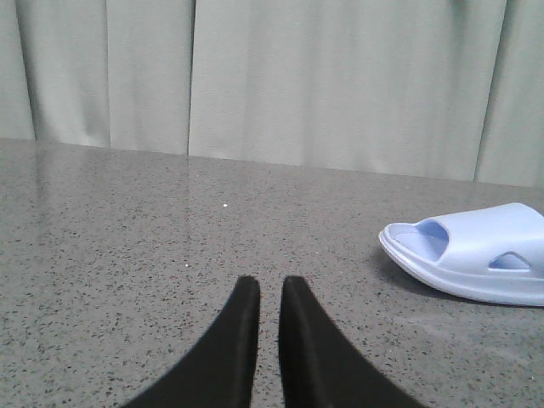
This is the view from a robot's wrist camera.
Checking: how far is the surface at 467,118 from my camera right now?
61.9 centimeters.
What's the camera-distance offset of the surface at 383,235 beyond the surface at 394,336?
7.5 centimeters.
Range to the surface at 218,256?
35.7 centimeters.
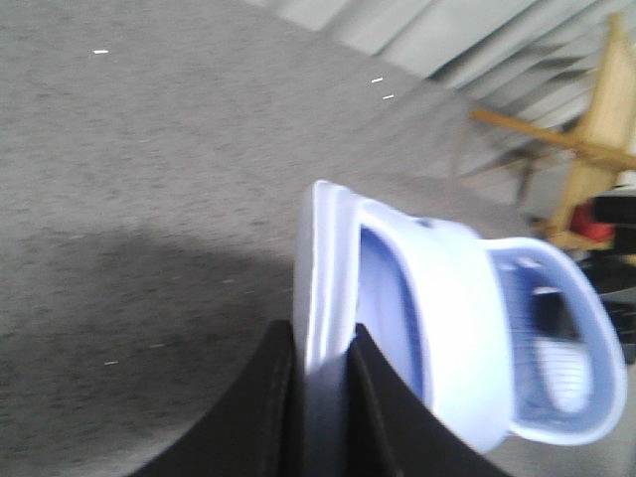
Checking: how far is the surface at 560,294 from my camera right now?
27.1 centimeters.
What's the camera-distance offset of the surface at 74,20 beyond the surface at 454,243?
16.3 centimeters.
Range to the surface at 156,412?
25.1 centimeters.
